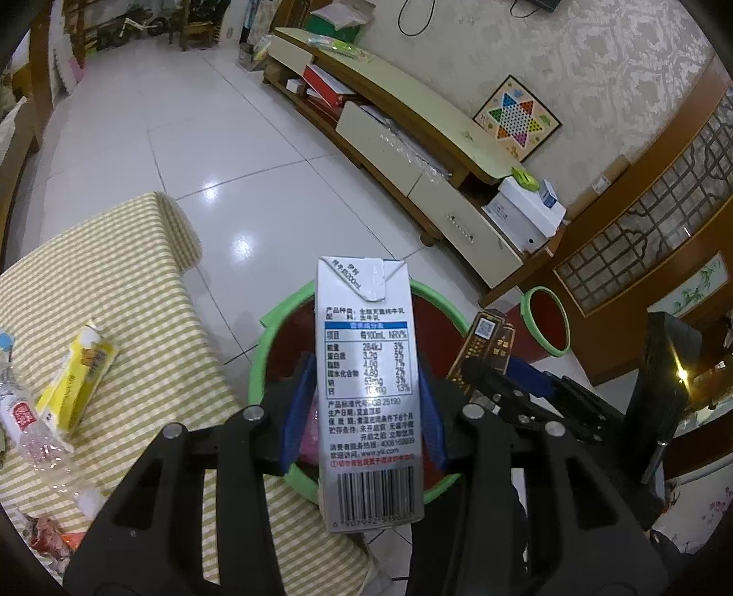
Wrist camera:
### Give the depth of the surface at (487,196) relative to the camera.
93.6 cm.

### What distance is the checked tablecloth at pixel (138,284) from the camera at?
22.2 cm.

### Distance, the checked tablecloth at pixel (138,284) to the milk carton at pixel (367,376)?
26.9 cm.

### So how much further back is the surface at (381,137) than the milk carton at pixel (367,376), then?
89.6 cm.

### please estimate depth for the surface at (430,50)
98.4 cm.

